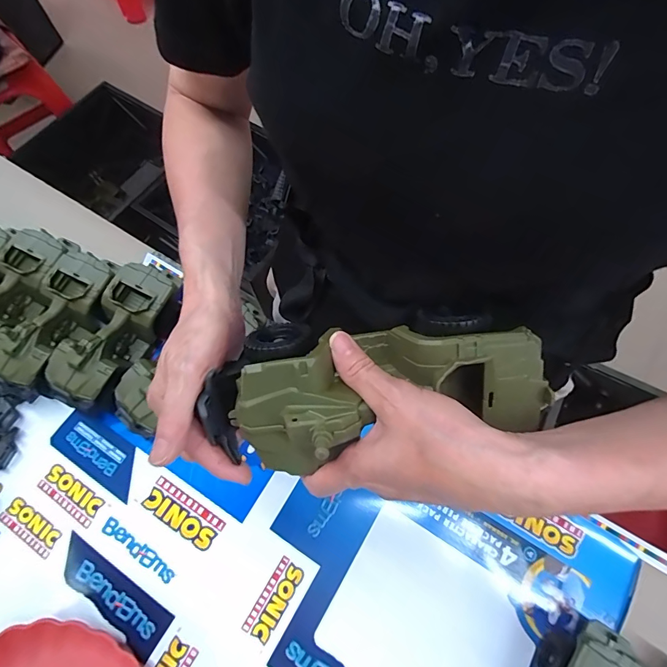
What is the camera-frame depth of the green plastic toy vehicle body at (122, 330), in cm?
50.0
